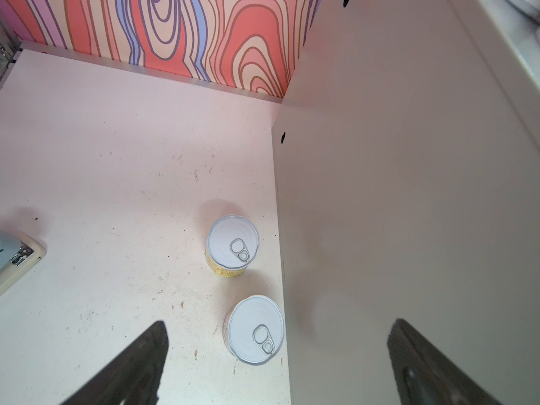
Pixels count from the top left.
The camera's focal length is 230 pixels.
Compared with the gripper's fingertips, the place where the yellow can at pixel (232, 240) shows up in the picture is higher.
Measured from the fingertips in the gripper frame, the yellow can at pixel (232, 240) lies 6cm left, 10cm down and 21cm forward.
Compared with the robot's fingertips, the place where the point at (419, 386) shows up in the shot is lower.
